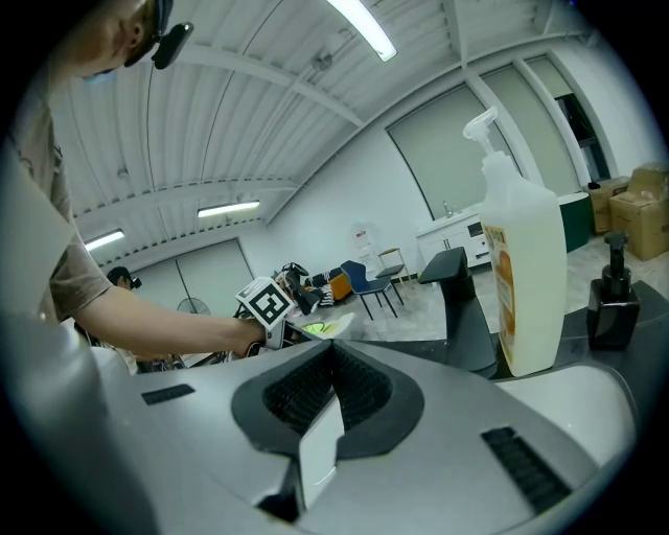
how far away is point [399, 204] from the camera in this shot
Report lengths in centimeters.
approx. 244.6 cm
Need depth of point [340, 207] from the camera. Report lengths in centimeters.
approx. 311.7 cm
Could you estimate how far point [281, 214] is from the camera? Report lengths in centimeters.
approx. 424.0 cm
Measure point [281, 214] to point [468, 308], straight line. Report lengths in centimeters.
approx. 463.3 cm
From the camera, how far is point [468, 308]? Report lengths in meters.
approx. 0.156 m
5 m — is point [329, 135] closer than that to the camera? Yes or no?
yes
